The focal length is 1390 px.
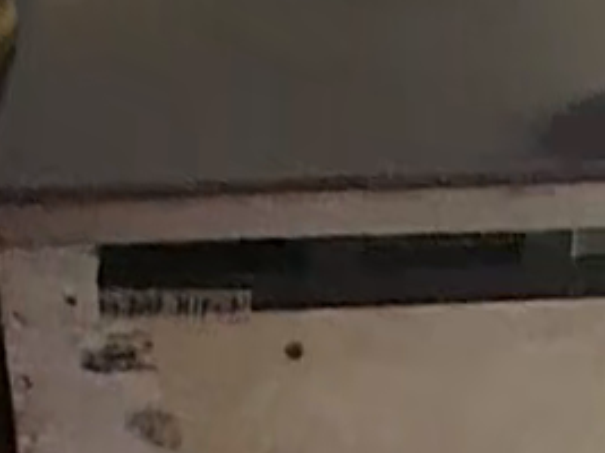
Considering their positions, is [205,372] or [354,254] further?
[205,372]

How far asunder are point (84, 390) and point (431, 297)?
20.3cm

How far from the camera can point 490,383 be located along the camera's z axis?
741 mm

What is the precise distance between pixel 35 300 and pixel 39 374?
0.051 metres

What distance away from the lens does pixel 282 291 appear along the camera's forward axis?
0.641 metres

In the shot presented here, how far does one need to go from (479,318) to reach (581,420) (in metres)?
0.108

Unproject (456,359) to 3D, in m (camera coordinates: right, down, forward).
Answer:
(0.082, 0.070, 0.734)

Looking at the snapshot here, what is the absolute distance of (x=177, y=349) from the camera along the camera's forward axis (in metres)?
0.771

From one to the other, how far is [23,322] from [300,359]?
147mm

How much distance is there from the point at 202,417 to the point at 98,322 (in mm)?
112

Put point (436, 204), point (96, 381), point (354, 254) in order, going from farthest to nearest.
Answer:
point (96, 381), point (354, 254), point (436, 204)

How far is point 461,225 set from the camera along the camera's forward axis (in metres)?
0.549

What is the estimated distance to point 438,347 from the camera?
0.729 meters

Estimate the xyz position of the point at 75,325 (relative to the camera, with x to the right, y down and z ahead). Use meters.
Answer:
(-0.116, 0.051, 0.732)

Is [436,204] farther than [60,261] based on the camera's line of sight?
No

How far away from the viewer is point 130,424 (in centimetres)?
76.7

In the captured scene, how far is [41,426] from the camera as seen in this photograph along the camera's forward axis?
30.51 inches

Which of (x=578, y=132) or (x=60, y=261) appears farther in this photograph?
(x=60, y=261)

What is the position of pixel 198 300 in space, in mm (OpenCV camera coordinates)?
(-50, 35, 674)

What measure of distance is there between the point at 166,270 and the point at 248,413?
19.2 cm

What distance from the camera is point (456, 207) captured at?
1.756 feet

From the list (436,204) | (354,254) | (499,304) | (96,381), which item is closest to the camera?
(436,204)

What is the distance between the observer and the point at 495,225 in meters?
0.545
